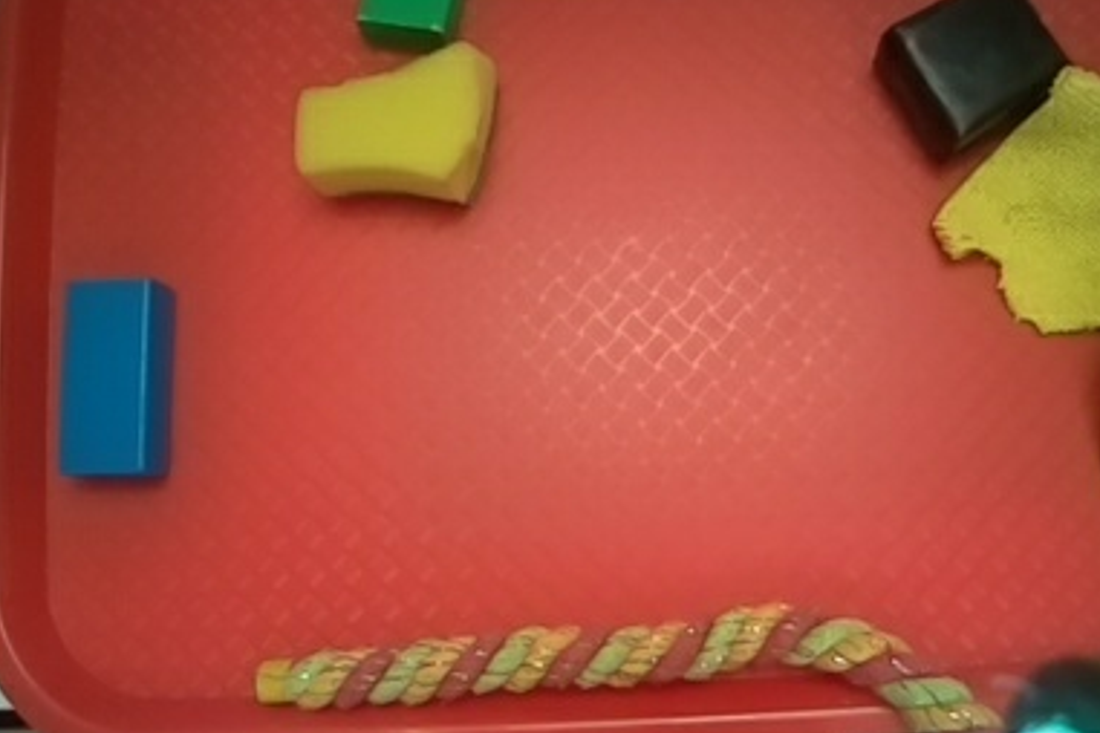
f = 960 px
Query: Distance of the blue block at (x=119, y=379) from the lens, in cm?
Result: Its depth is about 29.2 centimetres.
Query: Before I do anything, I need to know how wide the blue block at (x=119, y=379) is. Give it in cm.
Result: roughly 3.5 centimetres
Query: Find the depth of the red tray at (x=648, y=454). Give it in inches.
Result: That's 12.0 inches.
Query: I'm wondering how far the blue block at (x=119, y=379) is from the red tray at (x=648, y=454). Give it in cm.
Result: approx 16.7 centimetres
